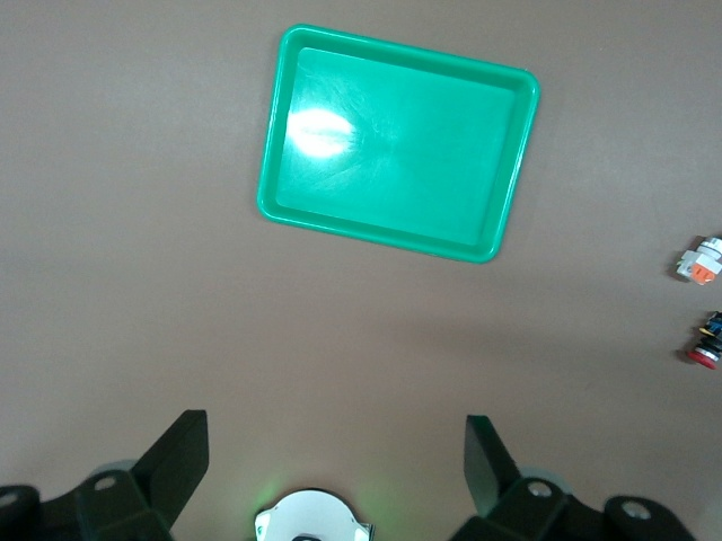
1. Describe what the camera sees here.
An empty green rectangular tray lies on a plain greyish-brown surface, with a bright reflection on it. Two small objects are partly cut off at the right edge, one white and orange and the other mostly black with a red end. Black gripper fingers and a rounded white part show along the bottom.
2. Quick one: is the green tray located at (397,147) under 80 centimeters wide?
Yes.
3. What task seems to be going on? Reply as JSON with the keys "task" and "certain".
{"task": "possibly picking up the small objects and placing them in the tray", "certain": false}
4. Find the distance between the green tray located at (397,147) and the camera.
Roughly 59.7 centimeters.
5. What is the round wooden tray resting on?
The tray is actually rectangular and looks like plastic, and it rests on a plain greyish-brown surface.
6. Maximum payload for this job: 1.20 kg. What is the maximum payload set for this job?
1.20 kg
